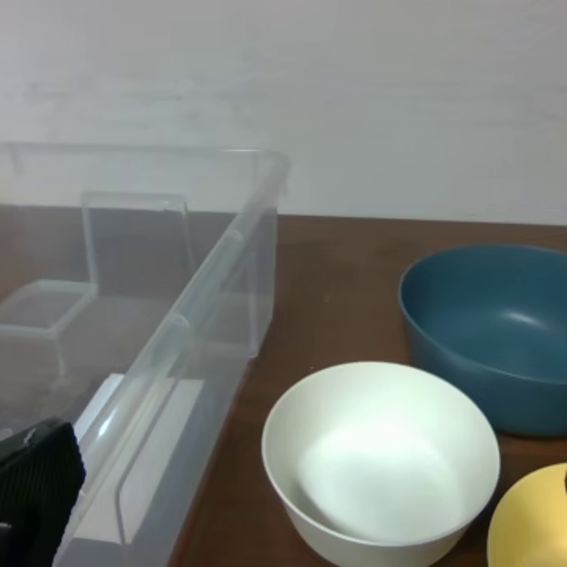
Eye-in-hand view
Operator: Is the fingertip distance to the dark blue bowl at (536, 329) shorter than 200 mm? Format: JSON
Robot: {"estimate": false}
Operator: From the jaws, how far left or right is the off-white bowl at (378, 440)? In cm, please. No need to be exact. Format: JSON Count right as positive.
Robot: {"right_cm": 4}
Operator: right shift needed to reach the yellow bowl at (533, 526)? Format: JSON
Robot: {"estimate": true}
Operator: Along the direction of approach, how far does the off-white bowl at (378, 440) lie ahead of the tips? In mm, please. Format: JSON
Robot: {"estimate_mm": 171}
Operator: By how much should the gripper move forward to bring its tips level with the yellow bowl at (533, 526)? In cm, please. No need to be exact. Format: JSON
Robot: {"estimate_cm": 10}
